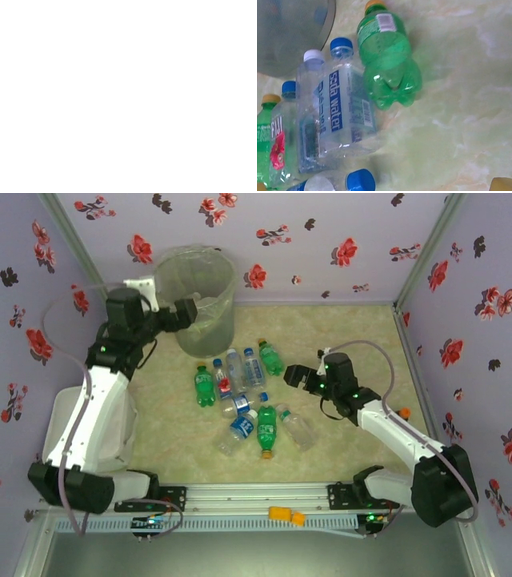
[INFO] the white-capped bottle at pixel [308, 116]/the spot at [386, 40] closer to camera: The spot at [386, 40].
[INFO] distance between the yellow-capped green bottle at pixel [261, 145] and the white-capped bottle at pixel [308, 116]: 11.0 cm.
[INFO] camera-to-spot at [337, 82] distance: 25.8 cm.
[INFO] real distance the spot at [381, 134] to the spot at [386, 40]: 11.2 cm.
